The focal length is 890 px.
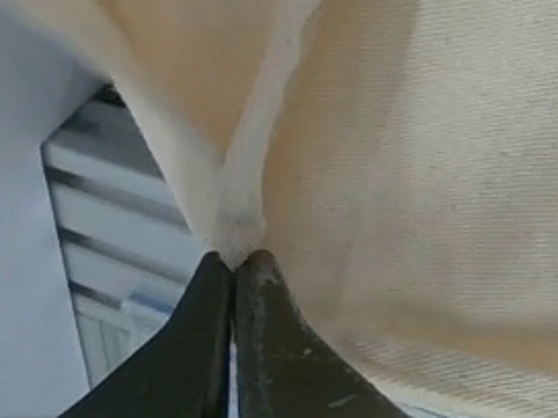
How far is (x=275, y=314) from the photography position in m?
0.11

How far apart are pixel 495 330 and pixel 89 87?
0.19 m

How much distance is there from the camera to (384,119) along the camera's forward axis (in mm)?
169

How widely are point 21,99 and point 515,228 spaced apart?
0.17 m

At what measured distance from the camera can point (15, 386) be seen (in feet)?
1.08

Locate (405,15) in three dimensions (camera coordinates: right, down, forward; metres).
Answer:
(0.023, -0.036, 0.163)

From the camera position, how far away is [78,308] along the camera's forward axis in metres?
0.35

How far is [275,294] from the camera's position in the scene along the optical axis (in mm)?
121

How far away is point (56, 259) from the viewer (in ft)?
1.09

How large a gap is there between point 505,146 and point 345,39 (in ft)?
0.12

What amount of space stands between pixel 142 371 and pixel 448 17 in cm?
9.8

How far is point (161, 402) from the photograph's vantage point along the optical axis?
8.5 cm

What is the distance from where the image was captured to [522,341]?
0.585 feet

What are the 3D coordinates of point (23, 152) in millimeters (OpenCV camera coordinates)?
(-85, -19, 290)

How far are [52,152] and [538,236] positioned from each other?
184 millimetres

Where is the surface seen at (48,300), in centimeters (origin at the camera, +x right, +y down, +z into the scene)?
(-8.8, 3.4, 33.6)

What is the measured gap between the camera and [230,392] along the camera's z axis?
9.1 cm

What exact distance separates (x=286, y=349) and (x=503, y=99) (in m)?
0.08
